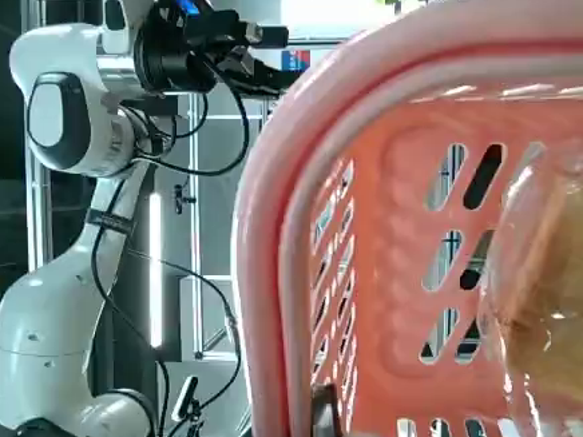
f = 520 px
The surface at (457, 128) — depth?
22.8 cm
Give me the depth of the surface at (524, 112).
22.1 cm
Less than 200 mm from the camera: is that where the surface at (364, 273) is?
no
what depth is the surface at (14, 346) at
61.3 cm
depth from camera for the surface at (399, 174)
23.8 cm
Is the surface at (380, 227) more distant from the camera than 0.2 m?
yes
